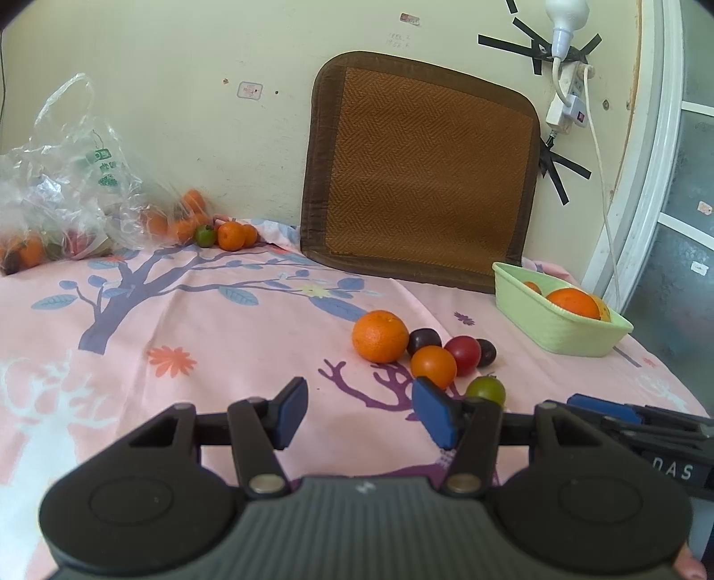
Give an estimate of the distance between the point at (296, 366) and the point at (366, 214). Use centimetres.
~32.2cm.
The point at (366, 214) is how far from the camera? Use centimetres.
~47.7cm.
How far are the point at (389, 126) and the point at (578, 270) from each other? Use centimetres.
~52.9cm.
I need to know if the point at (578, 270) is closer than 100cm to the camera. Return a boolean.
True
